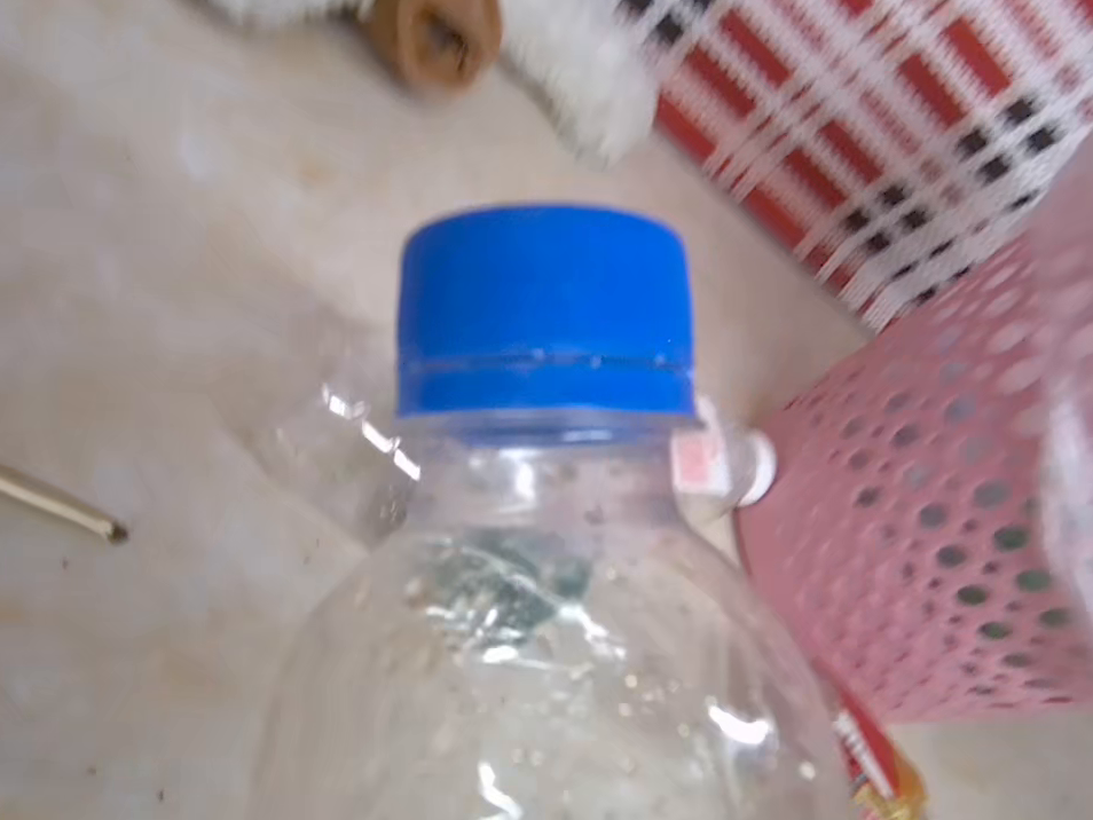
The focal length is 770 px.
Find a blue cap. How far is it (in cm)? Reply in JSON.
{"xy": [540, 294], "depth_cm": 7.5}
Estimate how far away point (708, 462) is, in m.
0.383
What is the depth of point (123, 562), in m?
0.249
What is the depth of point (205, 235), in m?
0.309
